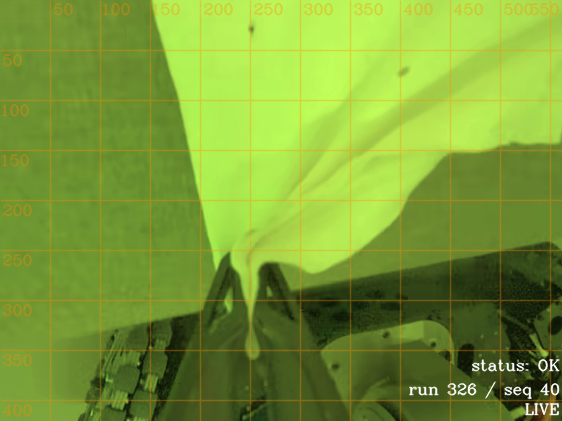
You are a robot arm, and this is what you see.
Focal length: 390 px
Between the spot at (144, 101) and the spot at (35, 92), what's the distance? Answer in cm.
2.9cm or so.
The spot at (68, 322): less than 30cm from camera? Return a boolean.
true
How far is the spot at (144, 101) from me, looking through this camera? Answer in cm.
The camera is 11.2cm from the spot at (144, 101).
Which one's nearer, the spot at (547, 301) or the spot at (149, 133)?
The spot at (149, 133), by the look of it.
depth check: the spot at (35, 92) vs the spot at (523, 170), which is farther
The spot at (523, 170) is further.
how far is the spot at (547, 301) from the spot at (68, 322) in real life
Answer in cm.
About 55.8cm, straight-line.
